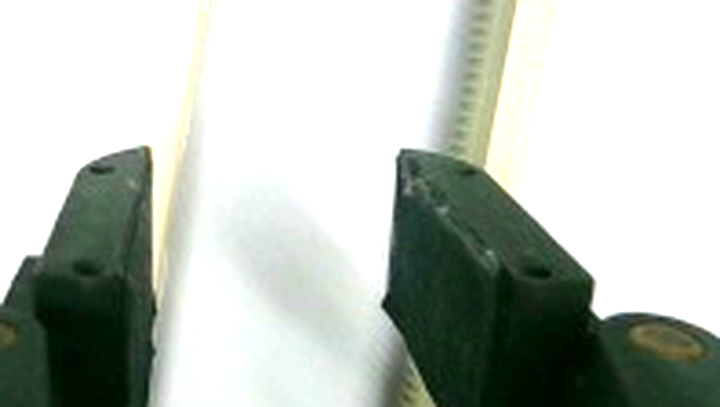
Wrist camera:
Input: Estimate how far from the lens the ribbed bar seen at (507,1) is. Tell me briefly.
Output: The camera sees the ribbed bar seen at (507,1) at a depth of 14.1 cm.
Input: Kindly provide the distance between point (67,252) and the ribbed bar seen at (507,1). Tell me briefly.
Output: The real-world distance between point (67,252) and the ribbed bar seen at (507,1) is approximately 9.5 cm.
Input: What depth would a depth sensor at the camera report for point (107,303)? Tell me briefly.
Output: Along the camera's viewing axis, point (107,303) is 7.0 cm out.
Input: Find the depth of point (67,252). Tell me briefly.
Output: The estimated depth of point (67,252) from the camera is 7.3 cm.
